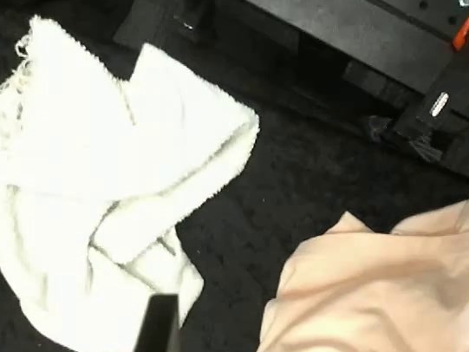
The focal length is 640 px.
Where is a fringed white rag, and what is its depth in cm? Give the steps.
Location: (90, 175)
Endpoints: (28, 321), (116, 77)
Size in the image = sqrt((116 - 28)^2 + (321 - 77)^2) = 259 px
Real size ≈ 21.3 cm
Depth = focal length * real size / size in the image = 640 * 21.3 / 259 = 52.6 cm
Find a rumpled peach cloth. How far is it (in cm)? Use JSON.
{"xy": [385, 322], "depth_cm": 46.2}
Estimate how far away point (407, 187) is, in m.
0.514
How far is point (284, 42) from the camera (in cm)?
60.1
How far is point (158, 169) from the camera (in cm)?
49.2
